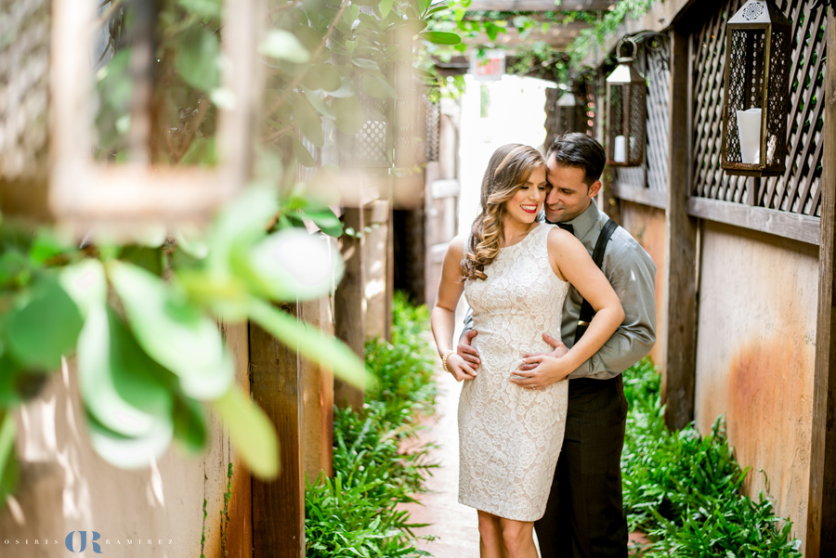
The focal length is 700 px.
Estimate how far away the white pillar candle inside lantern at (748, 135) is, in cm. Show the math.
Endpoints: (749, 108), (747, 163)
True span ≈ 21.6 cm
Span in pixels = sqrt((749 - 747)^2 + (163 - 108)^2) = 55 px
Distance from the camera = focal length * true span / span in pixels = 700 * 21.6 / 55 = 274.9 cm
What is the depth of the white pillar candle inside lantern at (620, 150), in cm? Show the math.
Endpoints: (619, 135), (619, 162)
True span ≈ 21.0 cm
Span in pixels = 162 - 135 = 27 px
Distance from the camera = focal length * true span / span in pixels = 700 * 21.0 / 27 = 544.4 cm
